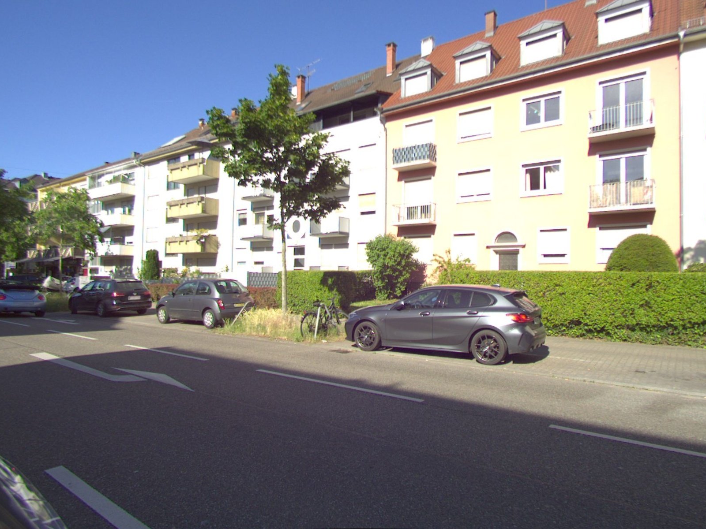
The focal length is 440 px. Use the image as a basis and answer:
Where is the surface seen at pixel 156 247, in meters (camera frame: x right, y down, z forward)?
(-16.93, -1.47, 38.41)

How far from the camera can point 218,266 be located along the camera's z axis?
33.3 metres

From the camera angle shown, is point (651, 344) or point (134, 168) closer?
point (651, 344)

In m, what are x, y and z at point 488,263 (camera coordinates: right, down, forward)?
(6.40, -0.06, 20.64)

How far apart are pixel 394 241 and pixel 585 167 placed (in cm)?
975

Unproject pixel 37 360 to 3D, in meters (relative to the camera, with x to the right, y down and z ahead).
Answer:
(-5.66, 1.67, 8.05)

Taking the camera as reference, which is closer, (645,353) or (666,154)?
(645,353)

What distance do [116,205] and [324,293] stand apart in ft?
114

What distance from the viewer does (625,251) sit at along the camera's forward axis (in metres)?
15.2

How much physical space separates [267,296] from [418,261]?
841 centimetres

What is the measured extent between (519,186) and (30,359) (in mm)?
18523

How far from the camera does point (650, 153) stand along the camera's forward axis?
16810mm

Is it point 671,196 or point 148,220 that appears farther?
point 148,220

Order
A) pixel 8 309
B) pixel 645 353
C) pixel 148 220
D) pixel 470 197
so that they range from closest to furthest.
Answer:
pixel 645 353, pixel 8 309, pixel 470 197, pixel 148 220

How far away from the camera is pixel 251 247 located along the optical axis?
1226 inches

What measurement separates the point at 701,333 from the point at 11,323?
66.5 feet

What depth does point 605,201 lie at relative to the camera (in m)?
17.0

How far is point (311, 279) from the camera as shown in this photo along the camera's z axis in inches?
666

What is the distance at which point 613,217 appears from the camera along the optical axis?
17.5 meters

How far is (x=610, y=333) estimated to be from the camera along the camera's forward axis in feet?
36.0

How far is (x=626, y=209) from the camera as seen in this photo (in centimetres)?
1651

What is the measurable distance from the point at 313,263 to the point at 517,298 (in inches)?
793

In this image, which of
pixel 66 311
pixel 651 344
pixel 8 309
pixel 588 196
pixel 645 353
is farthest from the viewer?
pixel 66 311
